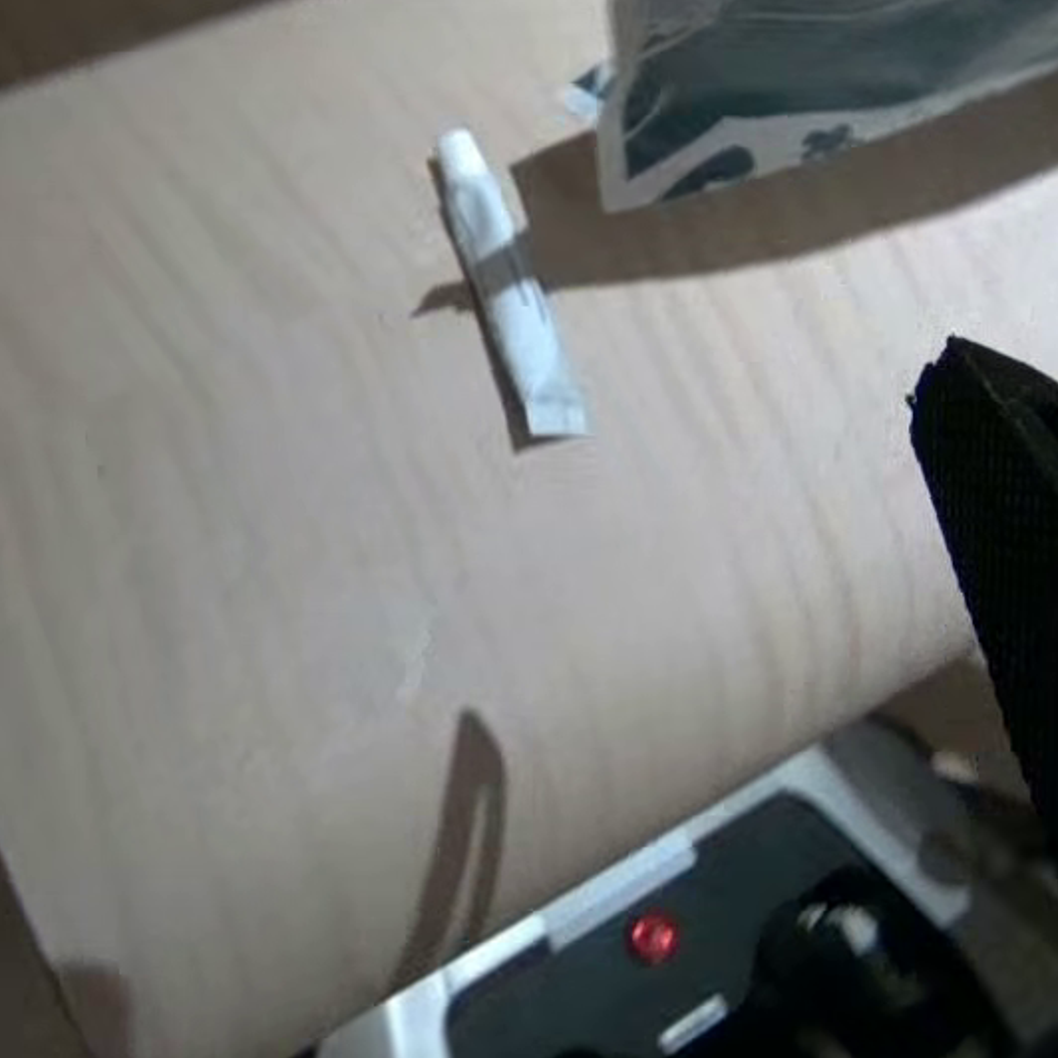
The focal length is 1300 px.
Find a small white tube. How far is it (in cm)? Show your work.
Position in the image: (514, 317)
Endpoints: (453, 132), (559, 441)
Size in the image = √((559 - 453)² + (441 - 132)²) = 327 px
Physical size ≈ 7.5 cm
Depth = focal length × physical size / size in the image = 1300 × 7.5 / 327 = 29.8 cm
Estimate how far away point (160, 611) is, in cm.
25.3
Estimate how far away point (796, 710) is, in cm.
27.5
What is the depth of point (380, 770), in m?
0.251
